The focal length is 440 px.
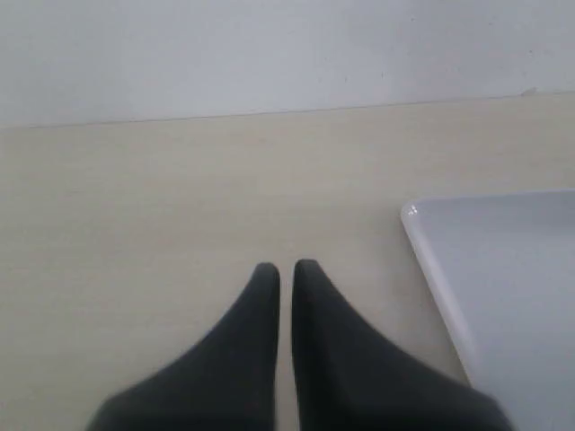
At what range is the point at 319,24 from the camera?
582 mm

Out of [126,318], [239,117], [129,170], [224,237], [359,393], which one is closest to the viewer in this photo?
[359,393]

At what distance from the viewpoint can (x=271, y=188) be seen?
495 millimetres

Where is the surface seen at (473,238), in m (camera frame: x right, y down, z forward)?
(0.171, 0.039, 0.404)

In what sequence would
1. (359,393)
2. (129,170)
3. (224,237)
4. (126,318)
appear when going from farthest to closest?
(129,170), (224,237), (126,318), (359,393)

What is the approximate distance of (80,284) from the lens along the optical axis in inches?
15.28

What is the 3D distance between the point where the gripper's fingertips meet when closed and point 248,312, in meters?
0.035

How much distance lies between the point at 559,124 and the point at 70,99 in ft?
2.175

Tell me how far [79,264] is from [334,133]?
1.146 feet

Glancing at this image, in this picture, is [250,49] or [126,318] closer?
[126,318]

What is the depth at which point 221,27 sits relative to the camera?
1.901ft

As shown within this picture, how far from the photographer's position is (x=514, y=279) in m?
0.361

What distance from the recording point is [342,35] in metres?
0.591

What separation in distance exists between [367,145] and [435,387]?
20.27 inches

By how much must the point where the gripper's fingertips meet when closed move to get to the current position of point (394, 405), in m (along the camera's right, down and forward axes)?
(0.012, -0.006, -0.065)

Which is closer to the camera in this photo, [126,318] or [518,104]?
[126,318]

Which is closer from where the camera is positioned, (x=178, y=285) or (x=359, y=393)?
(x=359, y=393)

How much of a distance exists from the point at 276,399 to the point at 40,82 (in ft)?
1.795

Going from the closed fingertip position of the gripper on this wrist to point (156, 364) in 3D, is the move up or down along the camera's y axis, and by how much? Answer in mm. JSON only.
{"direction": "down", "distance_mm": 88}

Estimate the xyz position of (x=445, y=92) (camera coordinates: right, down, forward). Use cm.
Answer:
(23.1, -14.9, 64.7)

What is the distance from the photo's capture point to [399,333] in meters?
0.325

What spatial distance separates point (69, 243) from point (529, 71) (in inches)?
24.78

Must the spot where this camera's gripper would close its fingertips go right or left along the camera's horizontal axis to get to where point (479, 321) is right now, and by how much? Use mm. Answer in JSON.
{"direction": "right", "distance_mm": 141}

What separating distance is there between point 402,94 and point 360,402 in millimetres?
637

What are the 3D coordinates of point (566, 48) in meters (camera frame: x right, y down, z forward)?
(0.385, -0.202, 0.613)

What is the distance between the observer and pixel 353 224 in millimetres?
432

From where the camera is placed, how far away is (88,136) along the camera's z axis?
632mm
